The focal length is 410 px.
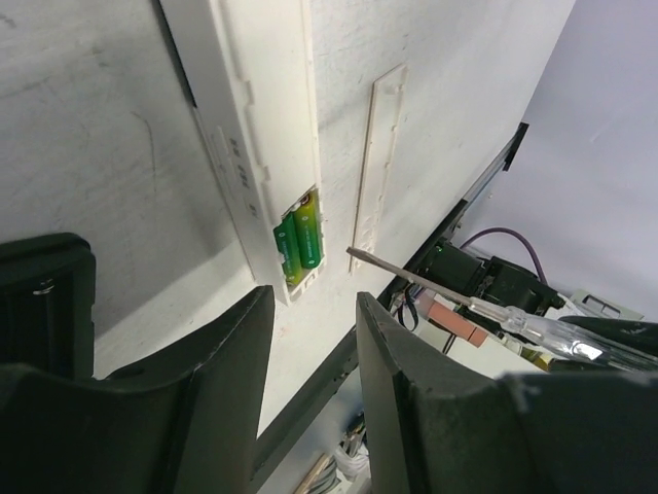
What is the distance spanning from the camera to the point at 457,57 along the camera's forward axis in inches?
10.09

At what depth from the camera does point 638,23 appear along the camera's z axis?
1.588ft

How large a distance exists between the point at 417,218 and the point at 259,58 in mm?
319

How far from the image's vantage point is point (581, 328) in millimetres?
158

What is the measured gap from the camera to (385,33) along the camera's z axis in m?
0.173

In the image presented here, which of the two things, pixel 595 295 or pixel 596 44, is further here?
pixel 595 295

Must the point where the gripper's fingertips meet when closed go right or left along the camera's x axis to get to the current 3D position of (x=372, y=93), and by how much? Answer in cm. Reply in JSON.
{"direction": "right", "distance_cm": 2.7}

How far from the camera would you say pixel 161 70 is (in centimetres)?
9.9

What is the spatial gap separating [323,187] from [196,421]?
0.482 ft

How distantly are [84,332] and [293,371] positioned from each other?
0.227 m

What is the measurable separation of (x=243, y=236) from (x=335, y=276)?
0.435ft

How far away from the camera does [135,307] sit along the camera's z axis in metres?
0.134

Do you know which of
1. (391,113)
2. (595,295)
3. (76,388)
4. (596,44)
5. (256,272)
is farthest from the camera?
(595,295)

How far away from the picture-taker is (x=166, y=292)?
0.471ft

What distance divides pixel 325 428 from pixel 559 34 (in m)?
0.611

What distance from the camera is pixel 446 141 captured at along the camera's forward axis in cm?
33.6

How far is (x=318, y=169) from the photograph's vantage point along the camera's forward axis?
140mm

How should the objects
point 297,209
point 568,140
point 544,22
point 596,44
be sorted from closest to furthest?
point 297,209
point 544,22
point 596,44
point 568,140

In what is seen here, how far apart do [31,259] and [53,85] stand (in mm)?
38

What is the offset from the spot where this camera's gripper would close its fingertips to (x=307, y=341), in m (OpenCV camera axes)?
(-0.009, 0.051, 0.158)

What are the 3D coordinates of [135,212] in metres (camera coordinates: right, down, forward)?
(-0.054, -0.011, 0.114)

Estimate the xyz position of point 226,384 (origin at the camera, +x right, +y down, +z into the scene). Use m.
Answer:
(-0.021, 0.028, 0.085)

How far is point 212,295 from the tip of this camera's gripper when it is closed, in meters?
0.047

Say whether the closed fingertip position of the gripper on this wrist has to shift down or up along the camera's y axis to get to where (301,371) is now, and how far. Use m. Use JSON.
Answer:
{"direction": "down", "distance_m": 0.081}

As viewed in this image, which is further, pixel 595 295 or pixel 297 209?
pixel 595 295

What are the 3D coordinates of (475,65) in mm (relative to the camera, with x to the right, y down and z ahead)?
(110, -137, 296)

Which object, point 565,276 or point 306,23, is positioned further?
point 565,276
